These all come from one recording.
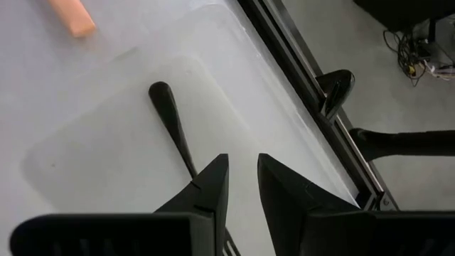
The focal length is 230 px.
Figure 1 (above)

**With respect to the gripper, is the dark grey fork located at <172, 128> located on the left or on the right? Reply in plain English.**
It's left for the dark grey fork located at <172, 128>.

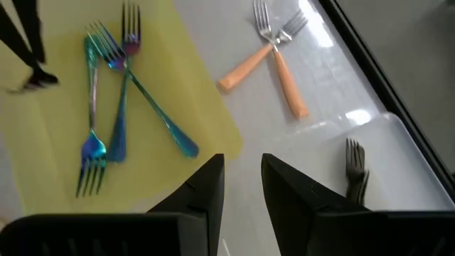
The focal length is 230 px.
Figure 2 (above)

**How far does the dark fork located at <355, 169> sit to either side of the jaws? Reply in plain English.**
165 mm to the right, roughly.

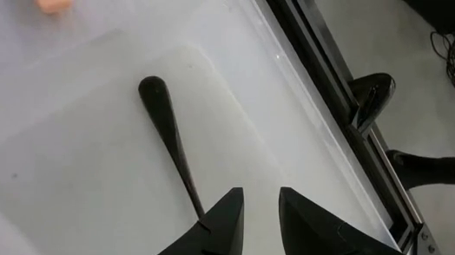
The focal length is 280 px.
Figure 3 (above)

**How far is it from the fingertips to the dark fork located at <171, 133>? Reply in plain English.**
Something like 117 mm.

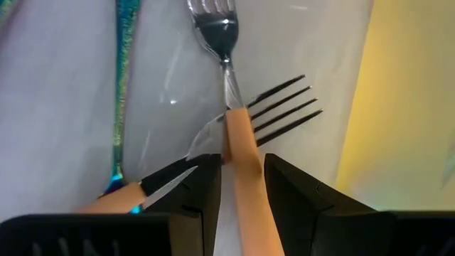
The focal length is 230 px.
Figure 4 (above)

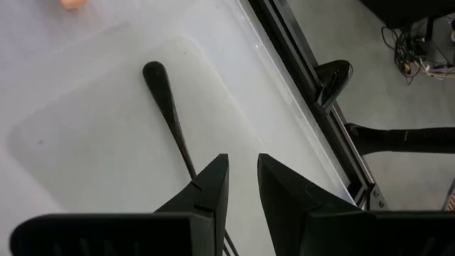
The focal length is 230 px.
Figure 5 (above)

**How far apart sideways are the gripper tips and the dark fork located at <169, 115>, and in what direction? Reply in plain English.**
61 mm to the left, approximately.

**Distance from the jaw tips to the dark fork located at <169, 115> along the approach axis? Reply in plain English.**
98 mm ahead.

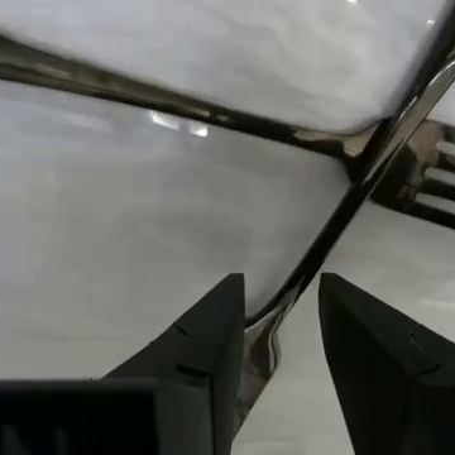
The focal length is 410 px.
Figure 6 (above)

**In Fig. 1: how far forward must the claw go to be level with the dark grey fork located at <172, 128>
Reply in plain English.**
Something like 98 mm.

